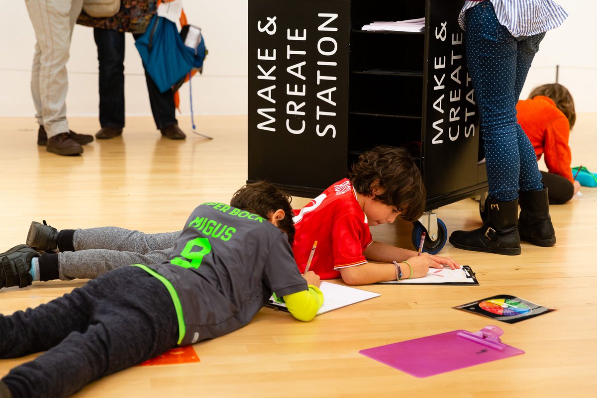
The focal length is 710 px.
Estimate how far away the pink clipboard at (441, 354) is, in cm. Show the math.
Edge pixels: (360, 352), (523, 353)
True size ≈ 37.1 cm
Size in the image = √((523 - 360)² + (353 - 352)²) = 163 px
Depth = focal length × true size / size in the image = 710 × 37.1 / 163 = 161.6 cm
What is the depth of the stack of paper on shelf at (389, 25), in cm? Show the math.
Edge pixels: (362, 30), (424, 24)
True size ≈ 20.8 cm
Size in the image = √((424 - 362)² + (30 - 24)²) = 62 px
Depth = focal length × true size / size in the image = 710 × 20.8 / 62 = 238.2 cm
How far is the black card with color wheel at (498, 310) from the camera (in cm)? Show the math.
Edge pixels: (453, 307), (555, 310)
True size ≈ 27.1 cm
Size in the image = √((555 - 453)² + (310 - 307)²) = 102 px
Depth = focal length × true size / size in the image = 710 × 27.1 / 102 = 188.6 cm
